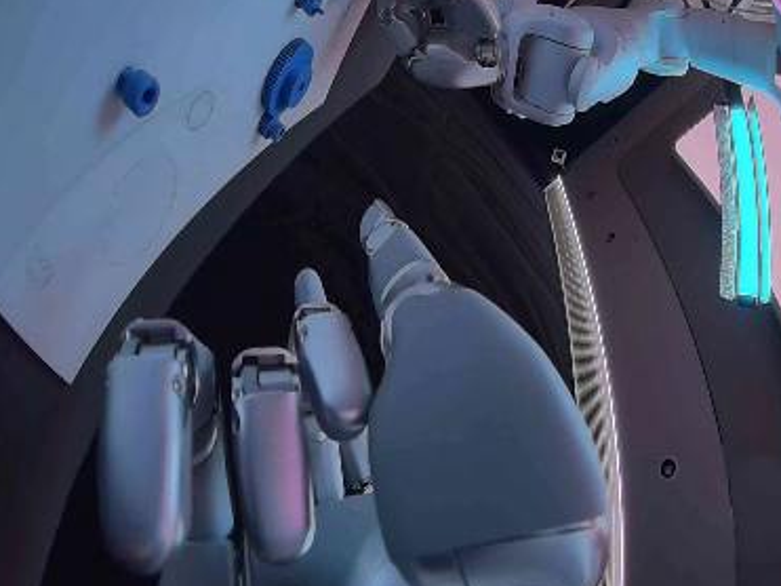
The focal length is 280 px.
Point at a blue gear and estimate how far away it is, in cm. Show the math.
Pixel: (289, 79)
Endpoints: (261, 134), (306, 43)
Apparent size = √((306 - 261)² + (134 - 43)²) = 102 px
Real size ≈ 7.8 cm
Distance = focal length · real size / apparent size = 280 · 7.8 / 102 = 21.4 cm
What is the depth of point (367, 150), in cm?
102.9
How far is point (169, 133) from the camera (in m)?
0.122
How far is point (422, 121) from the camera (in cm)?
145.0
